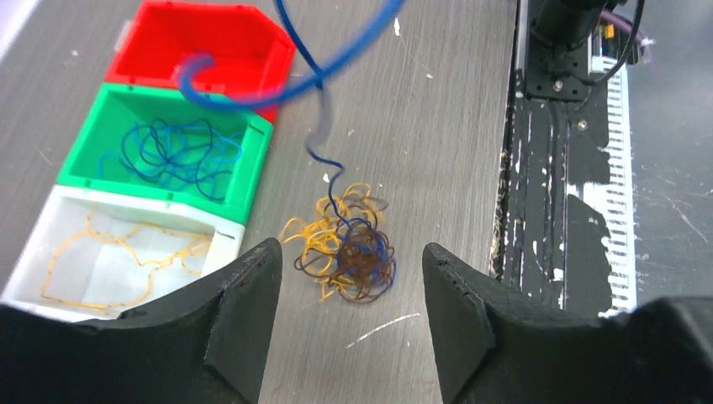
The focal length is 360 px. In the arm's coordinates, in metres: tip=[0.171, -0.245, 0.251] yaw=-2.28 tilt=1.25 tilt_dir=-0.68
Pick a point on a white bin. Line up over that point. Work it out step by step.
White bin: at (100, 278)
Going straight down, the gripper lands at: (376, 307)
Gap right in the picture ≈ -0.305 m
Gap up in the picture ≈ 0.032 m
Picture right, in the arm's axes = (cos(yaw), sin(yaw)) = (cos(-2.28), sin(-2.28)) = (-0.651, -0.759)
Picture up, in the arm's axes = (-sin(yaw), cos(yaw)) = (0.759, -0.651)
Move = gap right × picture right + gap up × picture up = -0.305 × (-0.651, -0.759) + 0.032 × (0.759, -0.651) = (0.223, 0.211) m
New position = tip + move = (0.171, -0.245) + (0.223, 0.211) = (0.394, -0.034) m
Distance to move = √(0.223² + 0.211²) = 0.307 m
Lined up to begin with (within 0.02 m)? 0.307 ≥ 0.02, so no
